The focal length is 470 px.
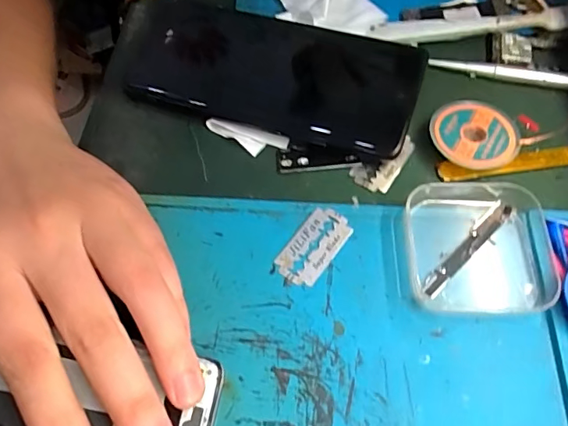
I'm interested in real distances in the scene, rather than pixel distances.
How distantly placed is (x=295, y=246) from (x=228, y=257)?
3.3 centimetres

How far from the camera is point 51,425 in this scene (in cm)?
16.3

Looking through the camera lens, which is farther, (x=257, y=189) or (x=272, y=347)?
(x=257, y=189)

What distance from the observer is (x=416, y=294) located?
0.705 ft

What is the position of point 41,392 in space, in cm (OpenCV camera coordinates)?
(-8.4, 6.2, 16.4)

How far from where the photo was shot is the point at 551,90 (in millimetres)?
273

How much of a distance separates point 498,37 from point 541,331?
17.8 centimetres

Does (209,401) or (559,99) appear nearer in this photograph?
(209,401)

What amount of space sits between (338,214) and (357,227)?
0.012m

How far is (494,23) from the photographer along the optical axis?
281mm

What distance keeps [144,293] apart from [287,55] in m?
0.189

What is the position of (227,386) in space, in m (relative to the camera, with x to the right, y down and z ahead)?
(-0.024, 0.074, 0.201)

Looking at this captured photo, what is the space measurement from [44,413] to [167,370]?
0.043 m

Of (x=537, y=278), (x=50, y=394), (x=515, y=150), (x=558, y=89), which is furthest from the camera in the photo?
(x=558, y=89)

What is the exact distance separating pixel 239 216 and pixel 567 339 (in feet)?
0.516

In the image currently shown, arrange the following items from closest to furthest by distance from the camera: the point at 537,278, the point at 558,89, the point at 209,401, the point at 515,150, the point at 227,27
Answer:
the point at 209,401 → the point at 537,278 → the point at 515,150 → the point at 558,89 → the point at 227,27

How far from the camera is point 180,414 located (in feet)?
0.607

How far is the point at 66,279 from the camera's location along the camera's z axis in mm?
176

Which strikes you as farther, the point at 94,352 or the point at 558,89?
the point at 558,89

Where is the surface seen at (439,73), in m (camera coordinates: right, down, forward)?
(0.095, -0.085, 0.286)

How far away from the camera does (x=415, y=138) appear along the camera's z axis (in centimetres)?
25.9

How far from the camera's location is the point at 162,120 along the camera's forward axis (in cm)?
27.2

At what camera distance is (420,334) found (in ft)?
0.682
